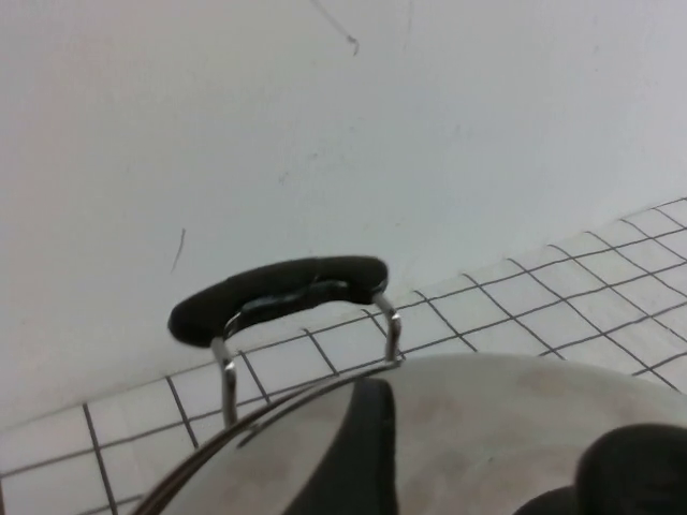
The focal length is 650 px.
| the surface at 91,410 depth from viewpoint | 40.5cm. |
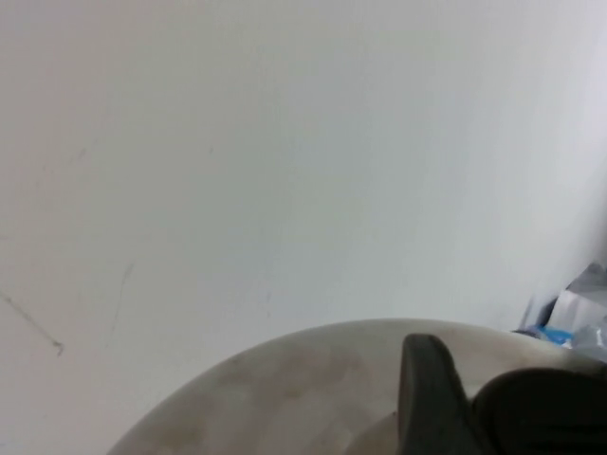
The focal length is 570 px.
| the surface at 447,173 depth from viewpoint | 62.7cm. |
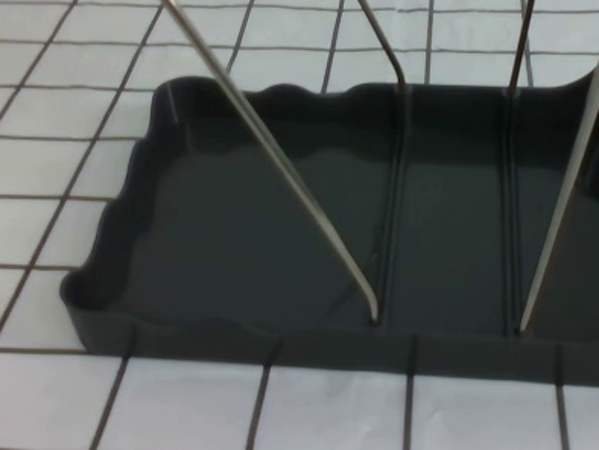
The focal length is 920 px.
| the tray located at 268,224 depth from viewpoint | 37.8cm. |
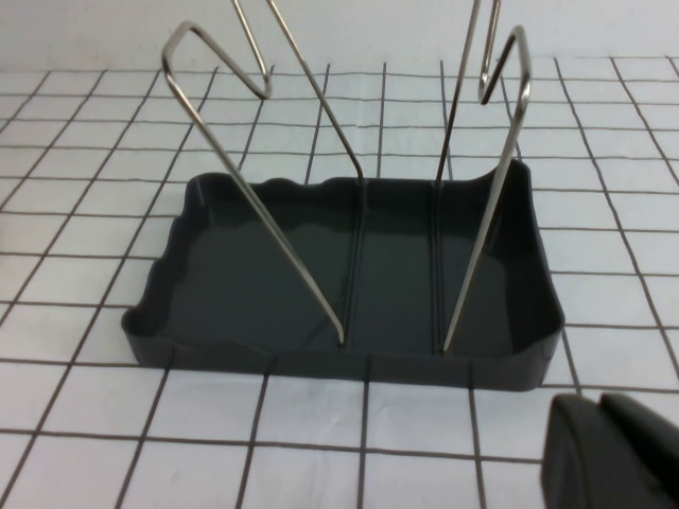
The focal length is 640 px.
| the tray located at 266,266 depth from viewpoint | 38.1cm. |
